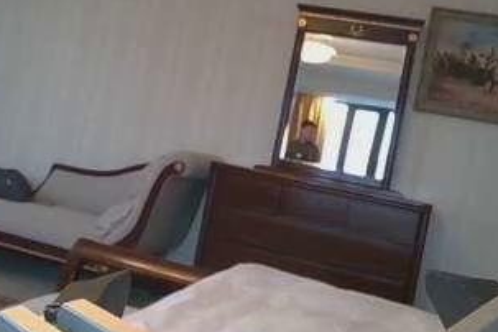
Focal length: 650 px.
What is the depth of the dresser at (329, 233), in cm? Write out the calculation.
Actual size: about 110.1 cm
Endpoints: (204, 213), (421, 249)
Size in pixels = sqrt((421 - 204)^2 + (249 - 213)^2) = 220 px
Distance from the camera = focal length * actual size / size in pixels = 650 * 110.1 / 220 = 325.3 cm
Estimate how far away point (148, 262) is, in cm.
194.8
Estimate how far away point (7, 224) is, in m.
3.34
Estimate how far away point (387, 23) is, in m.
3.60
